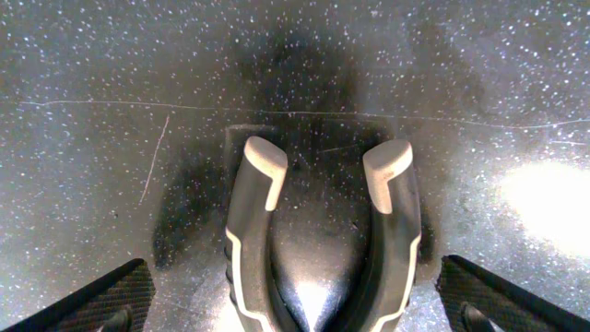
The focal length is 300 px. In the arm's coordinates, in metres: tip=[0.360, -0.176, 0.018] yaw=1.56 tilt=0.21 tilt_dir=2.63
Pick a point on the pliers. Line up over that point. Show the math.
Pliers: at (253, 212)
Spot straight below the gripper: (288, 266)
Error right in the image ≈ -0.010 m
Error up in the image ≈ 0.027 m
Image right, in the arm's axes = (cos(yaw), sin(yaw)) = (cos(1.56), sin(1.56)) = (0.011, 1.000)
Image up, in the arm's axes = (-sin(yaw), cos(yaw)) = (-1.000, 0.011)
Move = error right · image right + error up · image up = -0.010 · (0.011, 1.000) + 0.027 · (-1.000, 0.011) = (-0.027, -0.010) m
New position = tip + move = (0.360, -0.176) + (-0.027, -0.010) = (0.333, -0.186) m
Length of the move = √((-0.027)² + (-0.010)²) = 0.029 m
Lined up before moving (within 0.02 m)? 0.029 ≥ 0.02, so no
